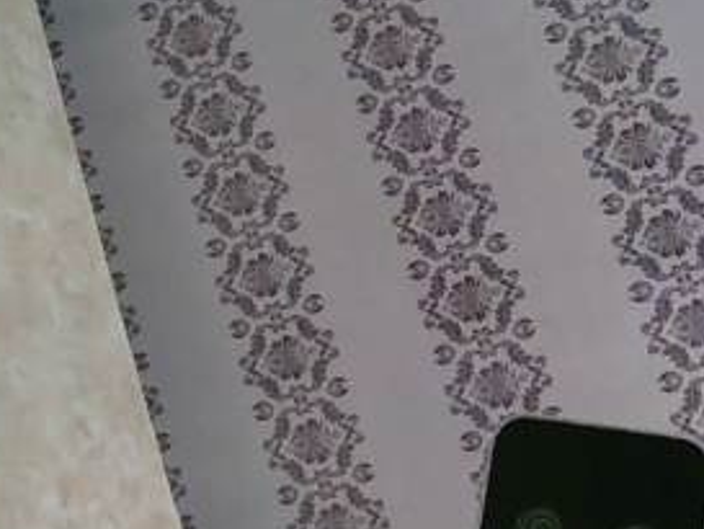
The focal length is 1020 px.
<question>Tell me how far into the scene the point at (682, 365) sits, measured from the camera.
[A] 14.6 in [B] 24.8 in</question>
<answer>B</answer>
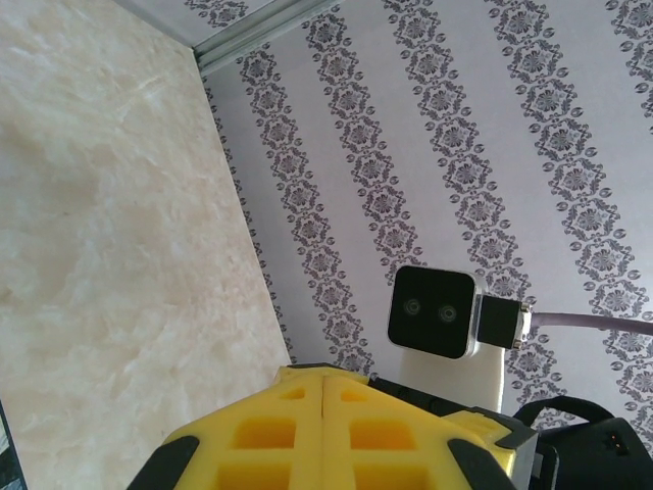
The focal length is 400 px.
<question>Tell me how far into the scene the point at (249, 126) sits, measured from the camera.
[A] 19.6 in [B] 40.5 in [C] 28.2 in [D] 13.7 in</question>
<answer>C</answer>
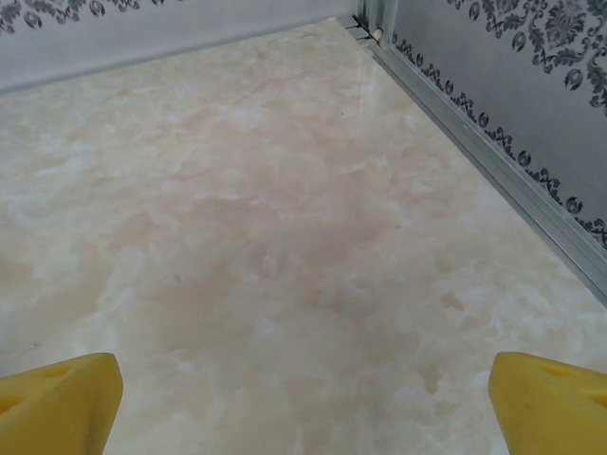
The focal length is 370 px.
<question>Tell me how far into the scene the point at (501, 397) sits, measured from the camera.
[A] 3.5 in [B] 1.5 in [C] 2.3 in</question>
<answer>A</answer>
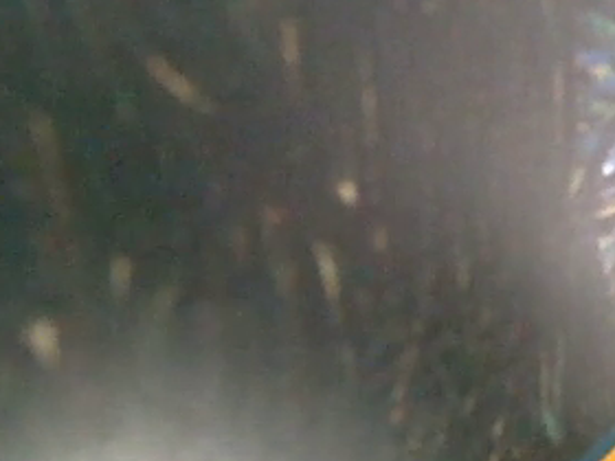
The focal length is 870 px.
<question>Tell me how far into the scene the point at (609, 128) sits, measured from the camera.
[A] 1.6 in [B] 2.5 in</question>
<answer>B</answer>
